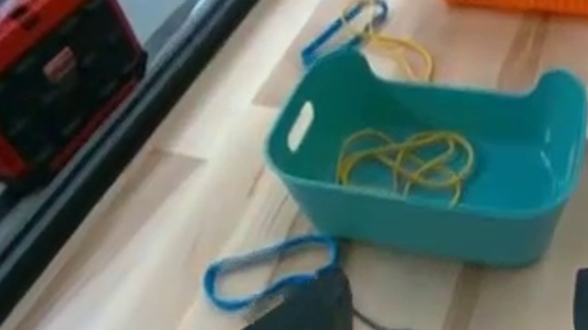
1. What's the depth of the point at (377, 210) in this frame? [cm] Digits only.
28.7
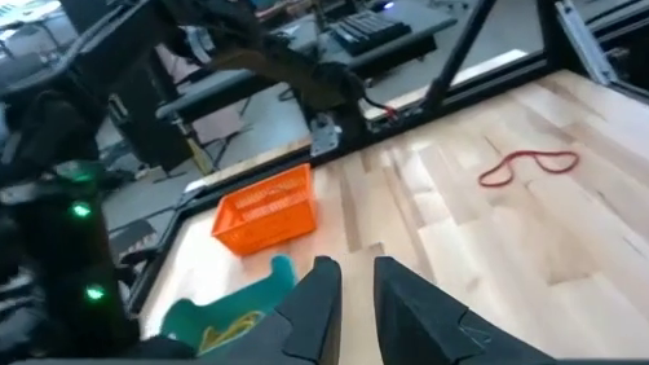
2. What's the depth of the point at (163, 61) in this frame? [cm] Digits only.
110.7
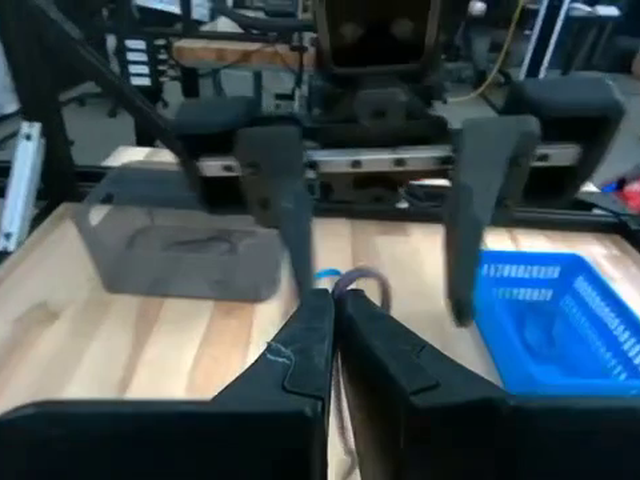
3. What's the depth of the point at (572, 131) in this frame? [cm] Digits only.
18.7
